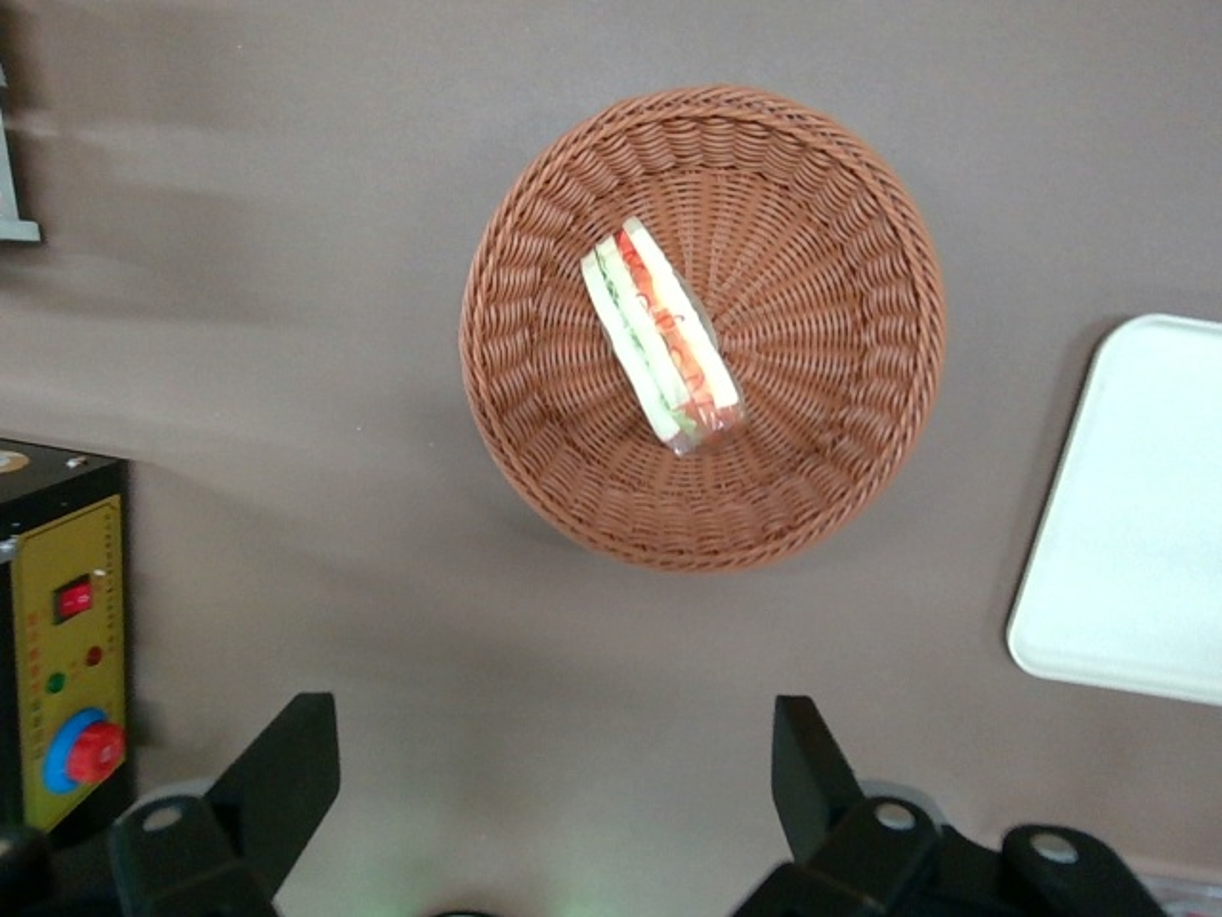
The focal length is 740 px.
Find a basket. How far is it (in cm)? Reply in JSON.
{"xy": [821, 230], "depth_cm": 46.8}
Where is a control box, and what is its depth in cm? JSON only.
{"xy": [67, 650], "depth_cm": 50.8}
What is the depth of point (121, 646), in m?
0.565
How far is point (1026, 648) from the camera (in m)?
0.546
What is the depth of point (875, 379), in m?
0.478
